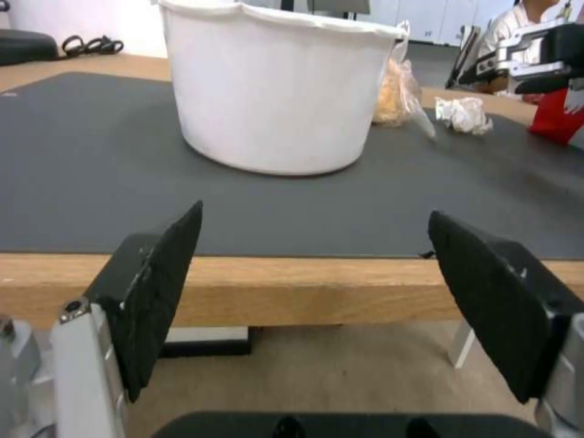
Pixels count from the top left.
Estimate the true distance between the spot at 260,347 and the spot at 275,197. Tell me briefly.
About 98.8 cm.
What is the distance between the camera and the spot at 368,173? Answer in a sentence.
The depth is 27.1 cm.
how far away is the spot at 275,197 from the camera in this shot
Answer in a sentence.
That's 21.6 cm.
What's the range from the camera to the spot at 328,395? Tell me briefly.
Roughly 99.7 cm from the viewpoint.
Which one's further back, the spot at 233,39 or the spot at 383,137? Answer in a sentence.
My answer is the spot at 383,137.
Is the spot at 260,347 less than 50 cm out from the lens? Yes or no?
no
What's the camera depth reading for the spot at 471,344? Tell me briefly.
About 115.0 cm.
